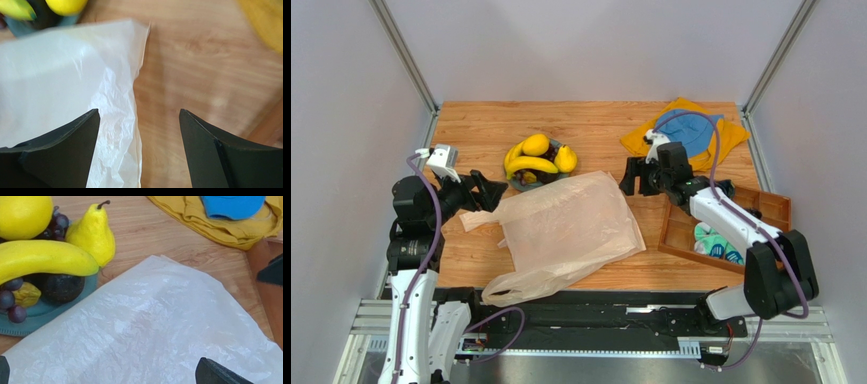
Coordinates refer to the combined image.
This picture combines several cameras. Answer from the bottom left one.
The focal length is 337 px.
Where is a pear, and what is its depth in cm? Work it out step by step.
Pixel: (94, 233)
Opposite edges: (81, 218), (115, 244)
Apparent size = sqrt((115 - 81)**2 + (244 - 218)**2) = 43 px
True size ~ 5.8 cm
Depth = focal length * true size / apparent size = 337 * 5.8 / 43 = 45.5 cm
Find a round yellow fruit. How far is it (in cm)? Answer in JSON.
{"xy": [18, 207], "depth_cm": 37.1}
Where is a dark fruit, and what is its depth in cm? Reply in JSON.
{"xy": [61, 287], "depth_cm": 41.4}
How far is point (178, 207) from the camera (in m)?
0.631
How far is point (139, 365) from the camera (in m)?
0.432
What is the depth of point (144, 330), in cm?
44.3
